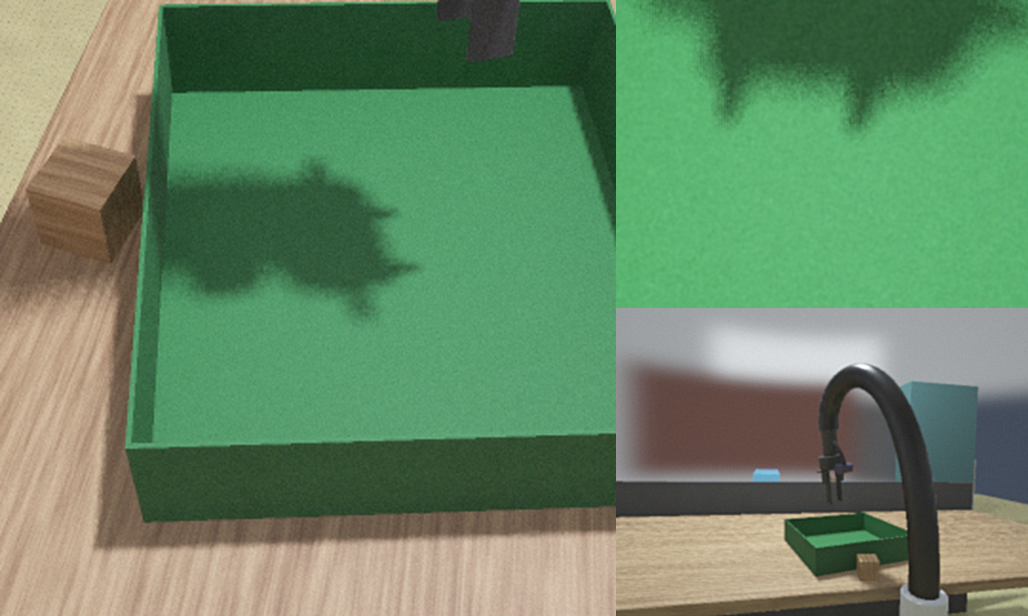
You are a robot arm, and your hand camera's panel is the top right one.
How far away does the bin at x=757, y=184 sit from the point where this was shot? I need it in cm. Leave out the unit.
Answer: 24.3
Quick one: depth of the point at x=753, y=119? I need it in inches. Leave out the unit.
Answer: 9.4
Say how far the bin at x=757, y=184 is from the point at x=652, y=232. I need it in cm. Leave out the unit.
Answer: 4.4
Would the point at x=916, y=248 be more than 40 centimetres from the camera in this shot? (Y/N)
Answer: N
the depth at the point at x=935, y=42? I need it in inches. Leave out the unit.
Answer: 9.1
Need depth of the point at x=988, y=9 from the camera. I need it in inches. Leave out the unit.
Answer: 9.0
